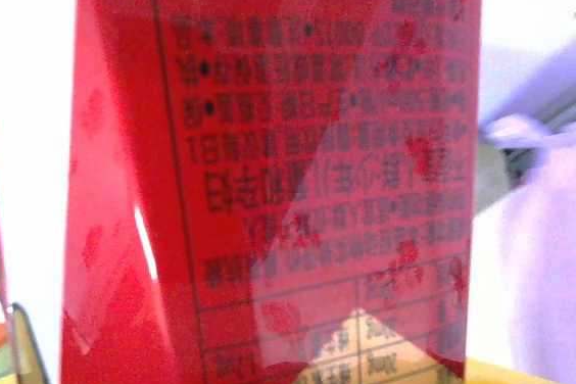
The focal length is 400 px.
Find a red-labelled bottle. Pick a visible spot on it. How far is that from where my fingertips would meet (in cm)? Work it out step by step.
Where the fingertips would meet: at (259, 357), depth ≈ 9.3 cm
Red-labelled bottle: at (280, 212), depth ≈ 4.8 cm
Forward = object depth - fingertip depth = 4.8 - 9.3 = -4.5 cm
Right of the fingertips ≈ 0.2 cm
Down from the fingertips ≈ -3.5 cm
Total distance = √(forward² + right² + down²) = √((-4.5)² + 0.2² + (-3.5)²) = 5.7 cm
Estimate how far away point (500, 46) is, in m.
0.437
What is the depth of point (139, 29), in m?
0.041
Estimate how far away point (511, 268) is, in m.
0.153
